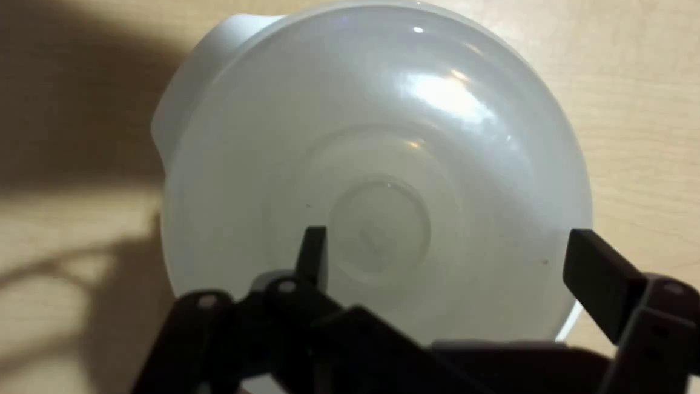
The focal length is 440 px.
From the camera's viewpoint, the closer of the worktop located at (661, 114) and the spot at (431, 36) is the spot at (431, 36).
The spot at (56, 154) sits 30 cm from the camera.
The camera sees the spot at (104, 220) at a depth of 31 cm.
The range from the camera to the spot at (651, 110) is 30 cm.
From the lens, the spot at (146, 238) is about 31 cm away.
The distance of the spot at (146, 238) from the spot at (651, 110) is about 36 cm.
Comparing the spot at (509, 300) and the spot at (90, 150), the smaller distance from the camera belongs to the spot at (509, 300).
